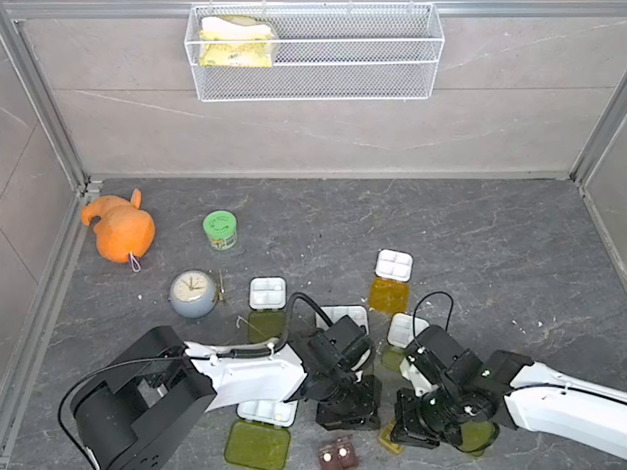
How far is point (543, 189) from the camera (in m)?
1.213
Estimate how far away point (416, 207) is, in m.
1.178
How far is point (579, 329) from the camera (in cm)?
98.8
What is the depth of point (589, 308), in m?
1.015
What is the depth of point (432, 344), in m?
0.685
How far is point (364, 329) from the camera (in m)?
0.722
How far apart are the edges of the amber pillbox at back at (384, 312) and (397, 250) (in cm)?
13.7
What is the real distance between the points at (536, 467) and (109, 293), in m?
0.818
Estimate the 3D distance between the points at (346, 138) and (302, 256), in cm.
29.6
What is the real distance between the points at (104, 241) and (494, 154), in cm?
87.9
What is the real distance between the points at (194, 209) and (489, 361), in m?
0.740
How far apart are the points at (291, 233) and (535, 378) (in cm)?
63.4
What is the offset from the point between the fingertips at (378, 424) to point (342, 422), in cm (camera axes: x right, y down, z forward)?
-6.4, -3.1, -6.8
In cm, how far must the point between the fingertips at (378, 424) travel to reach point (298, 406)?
13.5
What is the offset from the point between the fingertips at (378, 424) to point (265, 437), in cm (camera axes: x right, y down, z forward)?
-18.4, 2.4, 0.6
